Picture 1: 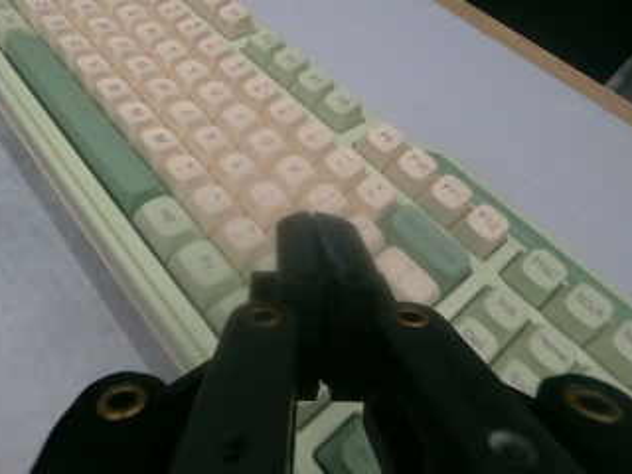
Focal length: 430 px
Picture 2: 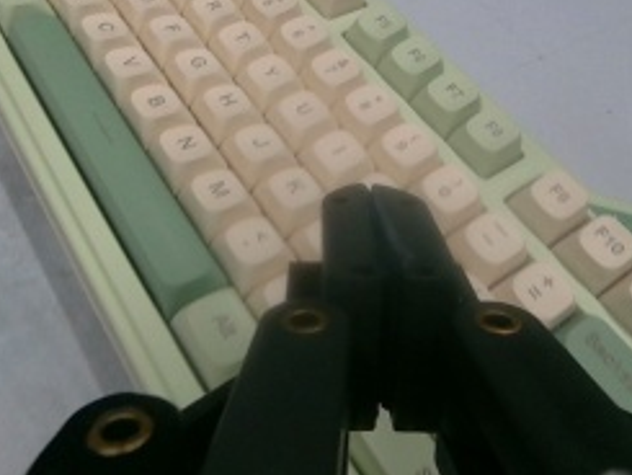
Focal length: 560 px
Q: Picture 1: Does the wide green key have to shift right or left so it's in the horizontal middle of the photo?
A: left
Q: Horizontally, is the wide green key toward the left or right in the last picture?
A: left
